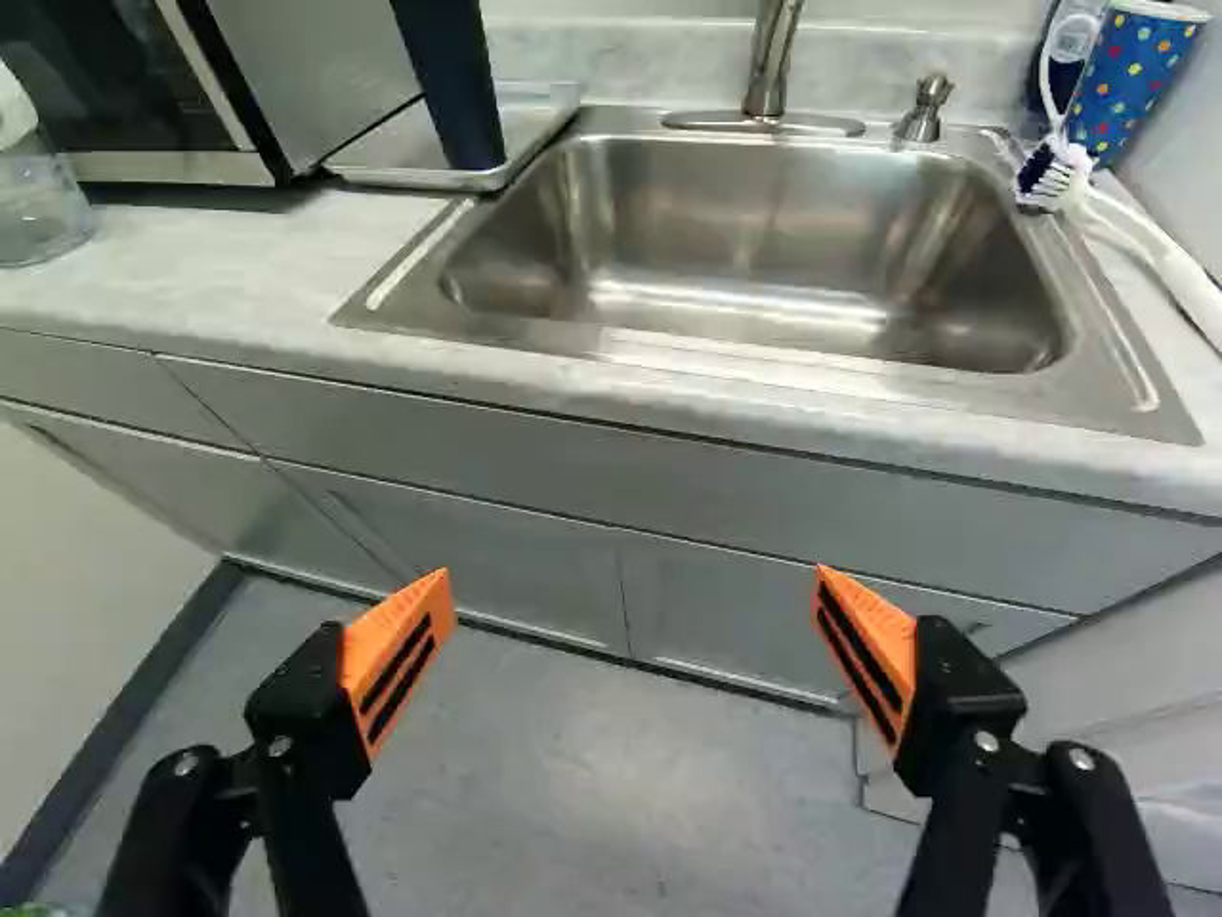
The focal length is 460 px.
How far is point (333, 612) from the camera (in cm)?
111.6
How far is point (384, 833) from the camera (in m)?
0.863
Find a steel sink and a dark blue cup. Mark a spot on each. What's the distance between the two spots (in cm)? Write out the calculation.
Steel sink: at (764, 249), depth ≈ 66.5 cm
Dark blue cup: at (451, 81), depth ≈ 46.5 cm
Offset across the image ≈ 39.0 cm
Depth offset = 66.5 − 46.5 = 20.0 cm
Total distance = √(offset across the image² + depth offset²) = √(39.0² + 20.0²) = 43.8 cm
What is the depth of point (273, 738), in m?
0.102
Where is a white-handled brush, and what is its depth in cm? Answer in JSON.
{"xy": [1053, 176], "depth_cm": 40.8}
